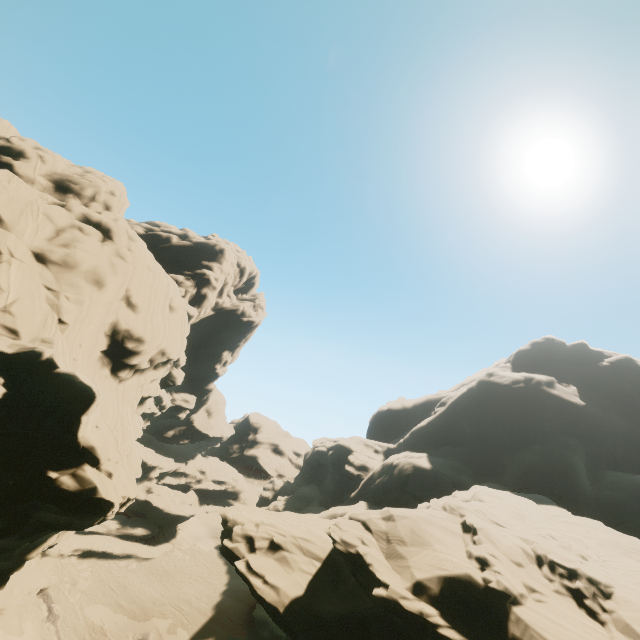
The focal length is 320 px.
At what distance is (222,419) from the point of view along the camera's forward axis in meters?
72.6

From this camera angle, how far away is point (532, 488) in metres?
37.2

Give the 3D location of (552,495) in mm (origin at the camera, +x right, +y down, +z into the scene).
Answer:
(26542, 20035, 36531)

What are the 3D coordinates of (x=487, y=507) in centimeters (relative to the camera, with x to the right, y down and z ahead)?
(1164, 1303, 2223)

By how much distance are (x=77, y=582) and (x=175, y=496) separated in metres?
15.9

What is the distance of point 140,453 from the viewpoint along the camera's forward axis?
3988cm

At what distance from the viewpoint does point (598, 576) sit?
52.7 feet

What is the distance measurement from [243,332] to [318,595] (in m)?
48.8

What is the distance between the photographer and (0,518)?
1291 cm

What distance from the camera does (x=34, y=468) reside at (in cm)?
1335

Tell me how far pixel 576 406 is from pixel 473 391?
13.2 meters

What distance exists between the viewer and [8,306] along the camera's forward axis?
1656 cm

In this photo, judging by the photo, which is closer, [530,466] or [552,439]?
[530,466]

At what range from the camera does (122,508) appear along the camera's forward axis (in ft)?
60.0

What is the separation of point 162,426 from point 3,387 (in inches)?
2120

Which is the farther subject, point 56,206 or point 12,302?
point 56,206

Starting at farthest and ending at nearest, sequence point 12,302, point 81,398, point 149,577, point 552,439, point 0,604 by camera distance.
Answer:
point 552,439
point 149,577
point 0,604
point 12,302
point 81,398

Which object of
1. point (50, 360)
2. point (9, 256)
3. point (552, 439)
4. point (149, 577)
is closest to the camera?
point (50, 360)

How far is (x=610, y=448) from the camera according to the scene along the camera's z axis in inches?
1686

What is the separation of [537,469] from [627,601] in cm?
2676

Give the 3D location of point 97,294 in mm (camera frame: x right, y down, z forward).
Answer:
(-15134, -1734, 21766)

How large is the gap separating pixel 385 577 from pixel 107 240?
3082 cm

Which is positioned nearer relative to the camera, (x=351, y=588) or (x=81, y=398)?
(x=81, y=398)
